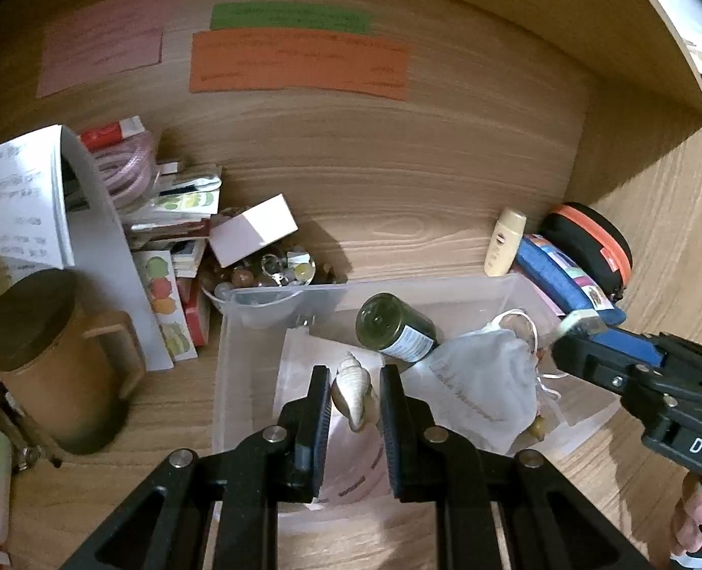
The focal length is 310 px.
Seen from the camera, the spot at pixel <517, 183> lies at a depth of 38 cm.
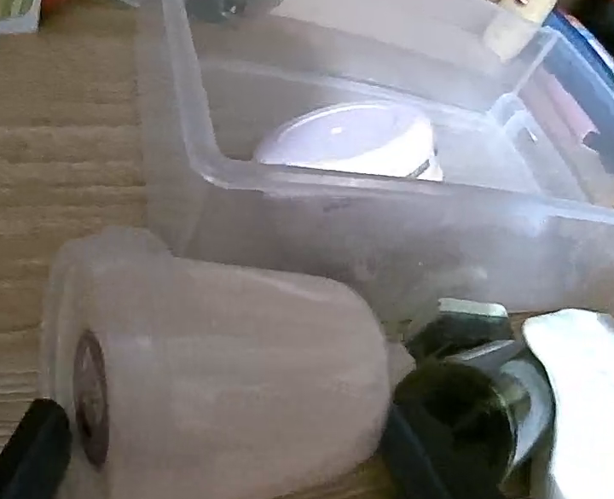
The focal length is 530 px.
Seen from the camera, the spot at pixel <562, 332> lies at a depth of 16 cm.
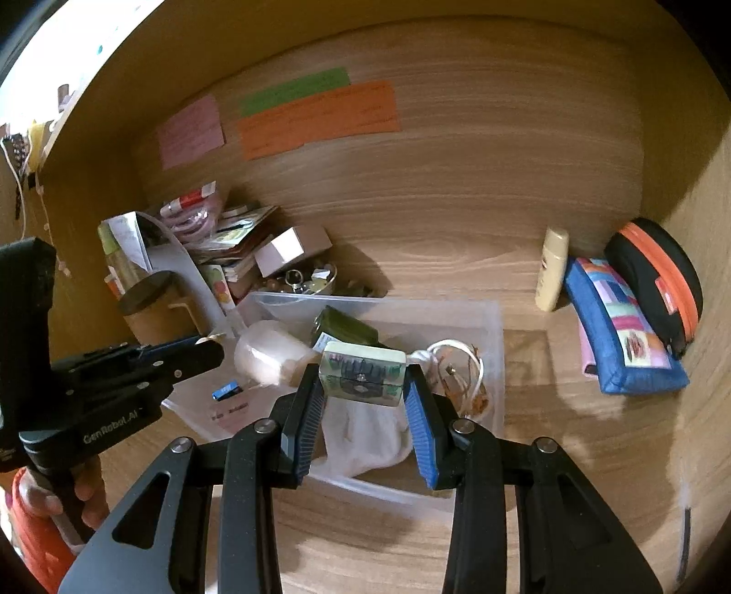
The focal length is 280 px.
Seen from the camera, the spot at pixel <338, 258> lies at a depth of 38 cm.
